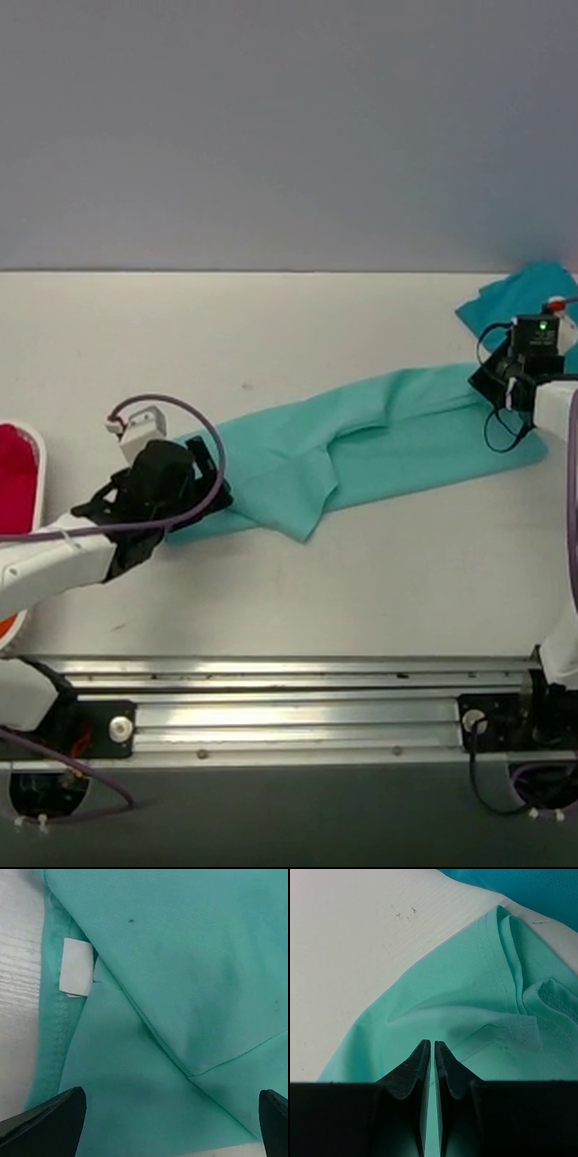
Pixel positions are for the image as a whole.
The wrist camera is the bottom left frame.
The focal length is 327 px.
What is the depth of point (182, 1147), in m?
0.195
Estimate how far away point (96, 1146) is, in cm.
17.4
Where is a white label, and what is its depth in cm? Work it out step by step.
Position in the image: (74, 966)
Edges: (75, 995), (81, 940)
Apparent size = √((81 − 75)² + (995 − 940)²) = 55 px
True size ≈ 2.8 cm
Distance from the camera = focal length × true size / apparent size = 327 × 2.8 / 55 = 16.6 cm
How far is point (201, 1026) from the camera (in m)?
0.191
